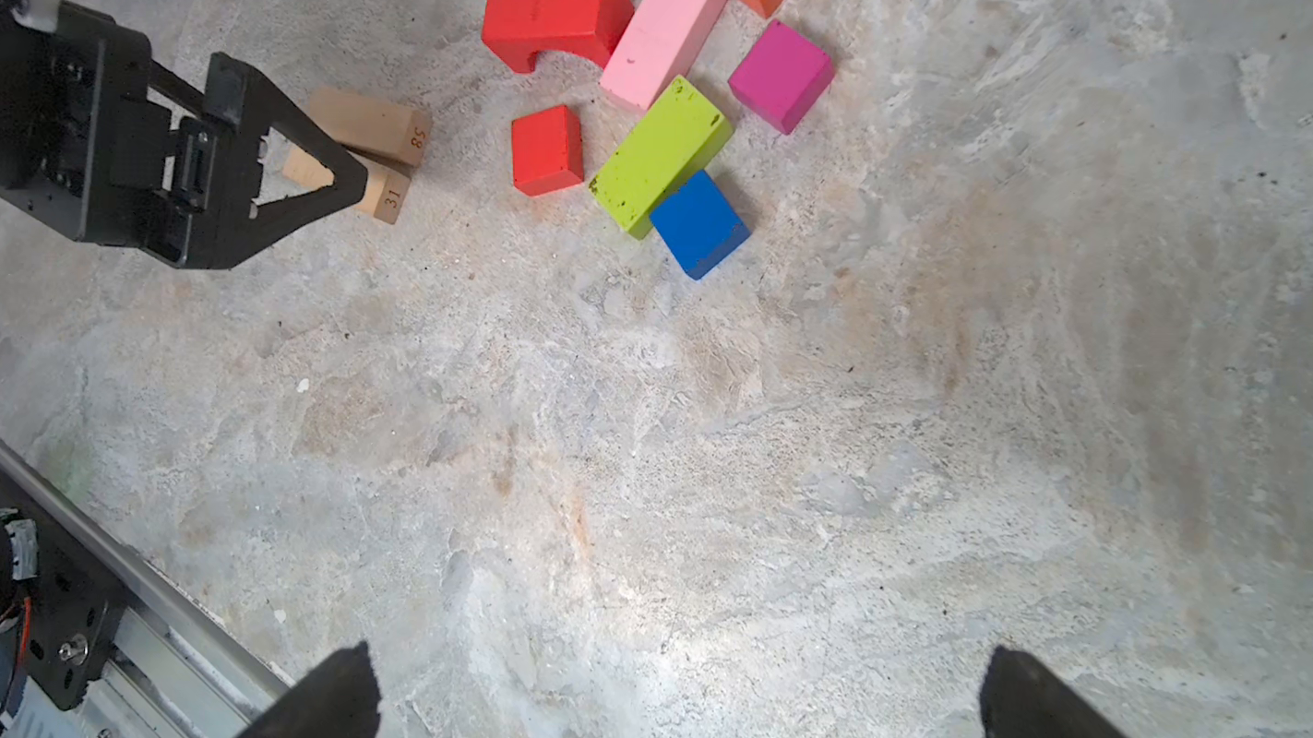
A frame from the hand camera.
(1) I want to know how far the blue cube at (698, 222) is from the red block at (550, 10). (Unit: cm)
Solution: 11.6 cm
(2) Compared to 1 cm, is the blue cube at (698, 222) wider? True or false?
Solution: True
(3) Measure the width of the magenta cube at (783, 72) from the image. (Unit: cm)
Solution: 3.3 cm
